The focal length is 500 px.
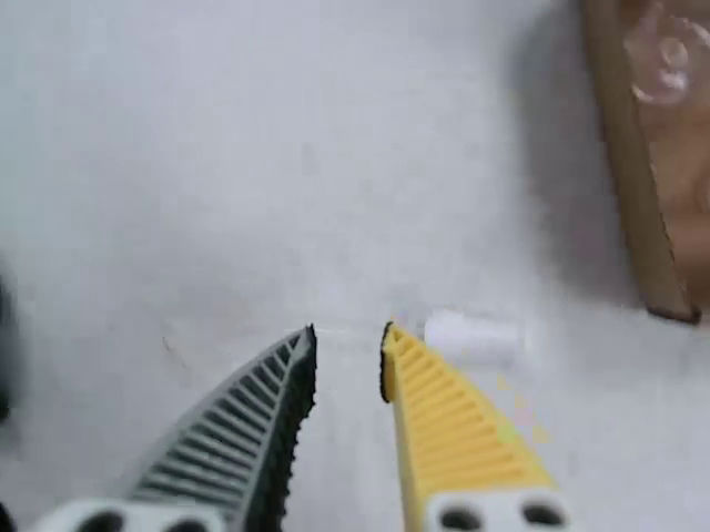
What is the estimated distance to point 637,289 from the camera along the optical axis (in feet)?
0.67

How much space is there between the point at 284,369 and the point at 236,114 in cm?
17.5

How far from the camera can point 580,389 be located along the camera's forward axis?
209mm

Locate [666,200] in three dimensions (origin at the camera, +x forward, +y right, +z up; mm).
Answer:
(186, 114, 25)

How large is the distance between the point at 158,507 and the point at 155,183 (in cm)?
21.3

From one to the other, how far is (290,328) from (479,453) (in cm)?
15.9

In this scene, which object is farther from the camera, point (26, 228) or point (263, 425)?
point (26, 228)

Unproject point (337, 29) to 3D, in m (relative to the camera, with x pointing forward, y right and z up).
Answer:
(0.238, -0.009, 0.113)

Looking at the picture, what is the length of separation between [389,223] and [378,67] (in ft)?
0.24

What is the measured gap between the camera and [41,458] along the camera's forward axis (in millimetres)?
271

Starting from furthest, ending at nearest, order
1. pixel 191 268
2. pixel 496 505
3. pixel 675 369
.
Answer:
pixel 191 268 > pixel 675 369 > pixel 496 505

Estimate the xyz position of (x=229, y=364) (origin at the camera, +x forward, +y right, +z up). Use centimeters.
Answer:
(24.7, -6.3, -4.8)

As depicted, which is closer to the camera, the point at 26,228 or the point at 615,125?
the point at 615,125

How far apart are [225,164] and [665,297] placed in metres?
0.20

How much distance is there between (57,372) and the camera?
0.27 metres

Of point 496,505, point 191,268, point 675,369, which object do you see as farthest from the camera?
point 191,268

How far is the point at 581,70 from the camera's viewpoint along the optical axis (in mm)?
214

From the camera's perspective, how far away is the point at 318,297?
0.24 metres

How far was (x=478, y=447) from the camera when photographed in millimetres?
91

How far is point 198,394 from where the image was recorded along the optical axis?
0.25 meters

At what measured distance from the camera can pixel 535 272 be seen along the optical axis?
0.21 m

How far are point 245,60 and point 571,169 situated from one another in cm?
16.2

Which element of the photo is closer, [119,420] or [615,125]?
[615,125]
